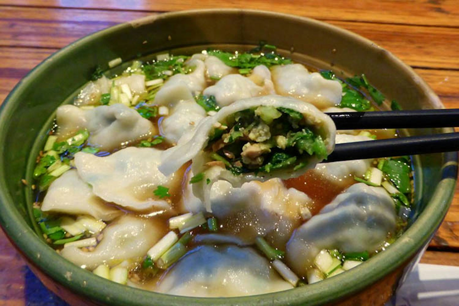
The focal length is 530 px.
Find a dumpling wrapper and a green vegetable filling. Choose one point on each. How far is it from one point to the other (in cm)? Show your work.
Dumpling wrapper: pixel (207, 125), depth: about 16.9 cm
Green vegetable filling: pixel (265, 141), depth: about 16.4 cm
Difference across the image: about 1.9 cm
Depth difference = 16.9 - 16.4 = 0.5 cm
Straight-line distance = sqrt(difference across the image^2 + depth difference^2) = sqrt(1.9^2 + 0.5^2) = 2.0 cm
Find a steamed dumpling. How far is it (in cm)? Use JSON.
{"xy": [221, 274], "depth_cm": 18.6}
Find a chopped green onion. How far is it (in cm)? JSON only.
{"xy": [172, 256], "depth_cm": 19.2}
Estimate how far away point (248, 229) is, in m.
0.20
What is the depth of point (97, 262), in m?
0.19
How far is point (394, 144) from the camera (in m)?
0.18
